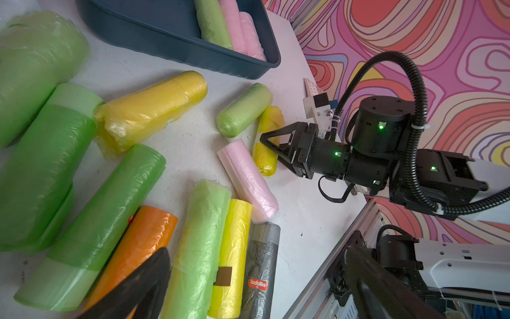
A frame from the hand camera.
Query: Down or up in the picture: which way must the dark teal storage box at (153, 27) go to end up at the light green roll at (243, 111)?
Result: Down
Query: If the robot picked up the pink roll at (252, 188), which horizontal direction would it need to carry it to reach the dark teal storage box at (153, 27)?
Result: Left
Query: Taking the light green roll at (243, 111) as the fixed target, in which direction, right or left, must the dark teal storage box at (153, 27) travel within the frame?
Result: Right
Query: Is the pink roll at (252, 188) narrow enough relative to a 3 centimeters gripper opening? (Y/N)
Result: N
Query: Picture-wise, is the pink roll at (252, 188) up or down from the light green roll at (243, 111)?
Result: Down
Query: Does the light green roll at (243, 111) measure wider than 7 centimeters? (Y/N)
Result: N
